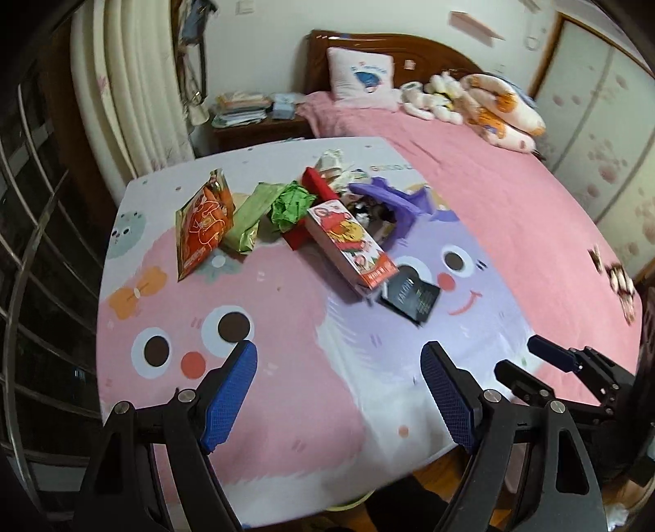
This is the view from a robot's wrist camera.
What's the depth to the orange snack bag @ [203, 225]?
Roughly 0.315m.
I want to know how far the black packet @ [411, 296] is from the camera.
Roughly 0.336m.
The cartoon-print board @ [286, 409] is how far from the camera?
Roughly 0.248m.
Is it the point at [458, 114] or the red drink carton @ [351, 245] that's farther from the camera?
The point at [458, 114].
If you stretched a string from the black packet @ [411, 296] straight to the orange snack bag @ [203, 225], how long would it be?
Roughly 0.307m.
